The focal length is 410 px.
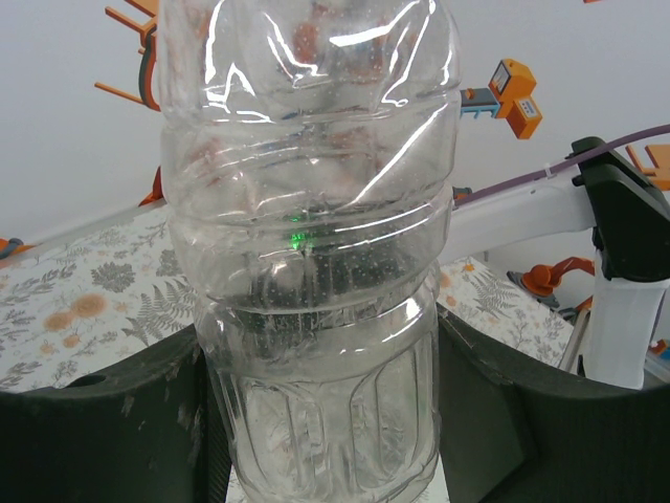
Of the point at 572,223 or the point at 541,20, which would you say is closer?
the point at 572,223

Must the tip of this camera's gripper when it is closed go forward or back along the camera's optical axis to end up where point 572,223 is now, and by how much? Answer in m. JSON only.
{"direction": "forward", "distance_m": 0.220}

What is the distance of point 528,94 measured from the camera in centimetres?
73.4

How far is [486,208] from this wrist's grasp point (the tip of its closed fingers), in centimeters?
29.8

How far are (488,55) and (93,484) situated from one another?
0.86m

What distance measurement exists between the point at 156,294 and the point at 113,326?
0.244 feet

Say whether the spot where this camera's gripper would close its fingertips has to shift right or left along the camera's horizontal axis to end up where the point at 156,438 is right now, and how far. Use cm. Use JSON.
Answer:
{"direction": "left", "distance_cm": 3.3}

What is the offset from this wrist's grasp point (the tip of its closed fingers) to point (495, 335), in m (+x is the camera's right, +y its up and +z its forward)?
(0.290, -0.129, 0.572)

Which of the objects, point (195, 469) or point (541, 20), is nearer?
point (195, 469)

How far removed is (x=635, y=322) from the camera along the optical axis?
40.9 cm

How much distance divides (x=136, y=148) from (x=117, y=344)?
0.33 metres

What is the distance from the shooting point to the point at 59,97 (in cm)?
54.3

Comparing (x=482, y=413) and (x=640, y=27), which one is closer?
(x=482, y=413)

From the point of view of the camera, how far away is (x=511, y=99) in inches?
29.67

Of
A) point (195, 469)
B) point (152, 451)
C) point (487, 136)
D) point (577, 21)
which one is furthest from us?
point (487, 136)

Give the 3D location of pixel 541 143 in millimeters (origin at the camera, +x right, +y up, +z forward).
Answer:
(391, 202, 754)

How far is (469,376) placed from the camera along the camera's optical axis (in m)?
0.09

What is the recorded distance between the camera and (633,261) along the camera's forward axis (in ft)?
1.18

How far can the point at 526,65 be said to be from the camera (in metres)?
0.72

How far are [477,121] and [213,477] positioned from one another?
2.749 feet

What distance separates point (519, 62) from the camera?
0.72 m

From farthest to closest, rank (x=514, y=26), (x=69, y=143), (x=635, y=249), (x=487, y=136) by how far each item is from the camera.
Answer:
(x=487, y=136) → (x=514, y=26) → (x=69, y=143) → (x=635, y=249)

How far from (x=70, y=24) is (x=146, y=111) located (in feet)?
0.54

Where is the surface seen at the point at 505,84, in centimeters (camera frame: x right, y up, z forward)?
(32.1, 30.9, 74.9)

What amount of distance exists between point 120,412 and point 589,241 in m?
0.88

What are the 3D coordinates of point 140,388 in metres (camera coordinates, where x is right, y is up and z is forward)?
(-0.032, -0.023, 0.070)

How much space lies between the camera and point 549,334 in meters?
0.76
